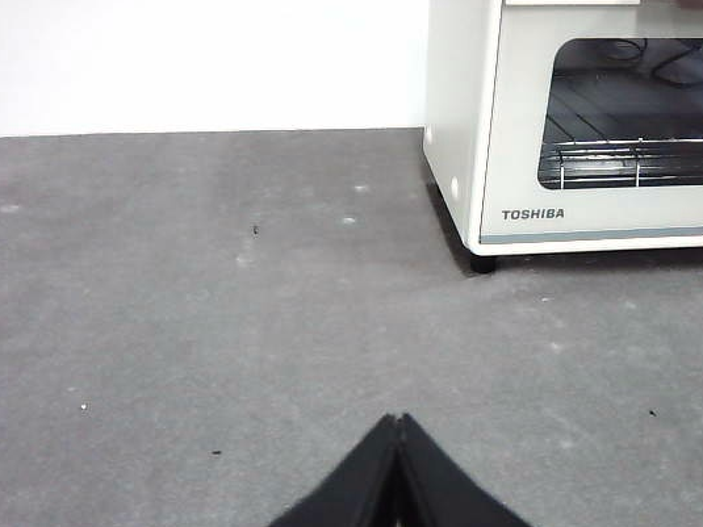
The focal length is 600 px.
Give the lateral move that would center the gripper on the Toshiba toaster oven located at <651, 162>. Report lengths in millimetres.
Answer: right by 162 millimetres
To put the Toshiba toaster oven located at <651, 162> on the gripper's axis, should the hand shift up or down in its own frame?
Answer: up
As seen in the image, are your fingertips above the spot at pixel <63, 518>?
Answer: yes
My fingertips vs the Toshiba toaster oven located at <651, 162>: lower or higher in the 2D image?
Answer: lower
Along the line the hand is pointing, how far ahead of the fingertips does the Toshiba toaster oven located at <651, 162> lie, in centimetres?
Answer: 28.9 centimetres
